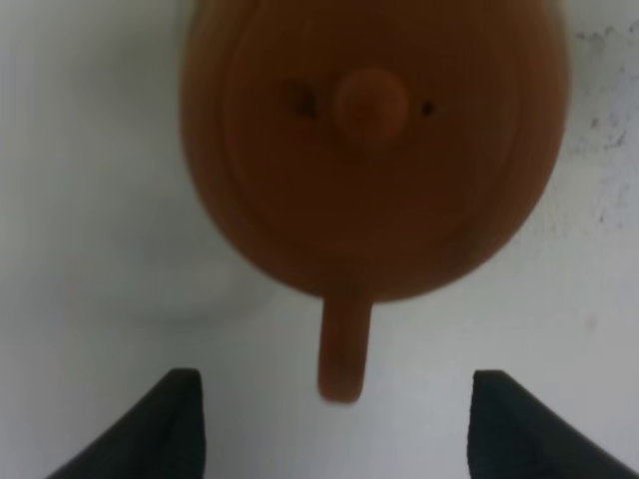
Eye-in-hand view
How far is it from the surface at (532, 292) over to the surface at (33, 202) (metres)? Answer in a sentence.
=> The direct distance between the surface at (532, 292) and the surface at (33, 202) works out to 0.163 m.
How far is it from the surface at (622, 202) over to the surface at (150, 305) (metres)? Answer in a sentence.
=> The direct distance between the surface at (622, 202) and the surface at (150, 305) works out to 0.155 m.
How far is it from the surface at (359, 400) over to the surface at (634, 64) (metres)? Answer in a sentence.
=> The direct distance between the surface at (359, 400) and the surface at (634, 64) works out to 0.137 m.
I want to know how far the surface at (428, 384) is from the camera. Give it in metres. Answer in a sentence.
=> From where the picture was taken, the surface at (428, 384) is about 0.207 m away.
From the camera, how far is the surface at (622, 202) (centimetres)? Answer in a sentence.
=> Along the camera's viewing axis, the surface at (622, 202) is 19.4 cm out.
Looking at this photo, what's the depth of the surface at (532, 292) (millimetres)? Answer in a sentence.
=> The depth of the surface at (532, 292) is 200 mm.
